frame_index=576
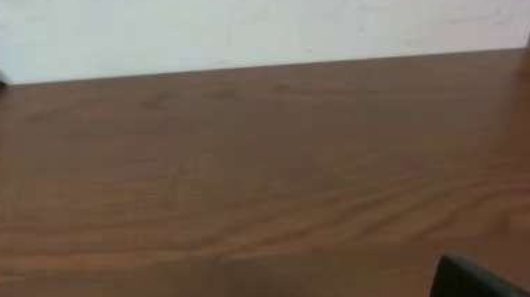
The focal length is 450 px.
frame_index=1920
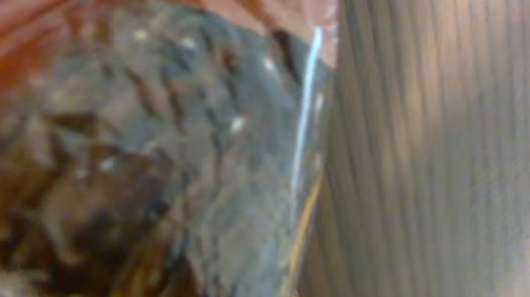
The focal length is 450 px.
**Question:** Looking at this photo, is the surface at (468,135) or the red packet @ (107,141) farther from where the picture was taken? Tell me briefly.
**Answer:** I'd go with the surface at (468,135).

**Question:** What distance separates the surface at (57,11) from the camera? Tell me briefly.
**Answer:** About 2.6 inches from the camera.

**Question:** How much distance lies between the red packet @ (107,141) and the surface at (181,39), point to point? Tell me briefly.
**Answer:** I'd say 0.8 inches.

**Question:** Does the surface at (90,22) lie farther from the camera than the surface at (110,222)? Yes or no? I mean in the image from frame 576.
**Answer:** yes

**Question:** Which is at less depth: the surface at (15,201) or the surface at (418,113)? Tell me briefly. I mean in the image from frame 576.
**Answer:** It looks like the surface at (15,201) is nearer.

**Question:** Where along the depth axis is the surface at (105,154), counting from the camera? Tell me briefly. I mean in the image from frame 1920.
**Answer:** 2.6 inches or so.

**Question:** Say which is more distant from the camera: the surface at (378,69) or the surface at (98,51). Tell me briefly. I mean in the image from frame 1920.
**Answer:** the surface at (378,69)

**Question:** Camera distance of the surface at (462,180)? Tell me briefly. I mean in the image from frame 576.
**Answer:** Depth: 16.0 inches.

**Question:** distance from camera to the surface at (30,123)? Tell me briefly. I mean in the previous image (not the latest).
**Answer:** Maybe 18.3 inches.

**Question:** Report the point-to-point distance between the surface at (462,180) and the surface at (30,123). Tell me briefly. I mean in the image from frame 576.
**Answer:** It's about 17.0 inches.

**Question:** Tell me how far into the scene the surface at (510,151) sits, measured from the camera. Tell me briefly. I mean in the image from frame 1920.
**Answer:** Approximately 5.5 inches.

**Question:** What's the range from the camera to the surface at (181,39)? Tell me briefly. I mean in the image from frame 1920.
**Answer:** I'd say 2.9 inches.

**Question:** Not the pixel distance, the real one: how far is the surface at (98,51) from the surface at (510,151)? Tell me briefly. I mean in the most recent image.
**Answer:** I'd say 4.8 inches.

